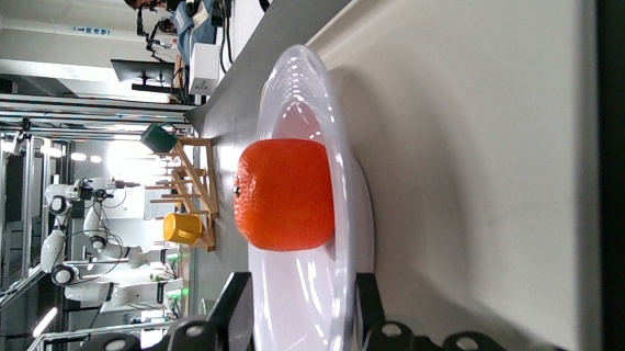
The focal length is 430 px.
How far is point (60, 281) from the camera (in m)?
2.371
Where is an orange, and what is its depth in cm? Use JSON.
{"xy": [285, 196], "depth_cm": 22.0}
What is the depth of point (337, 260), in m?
0.167
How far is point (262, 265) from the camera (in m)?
0.315
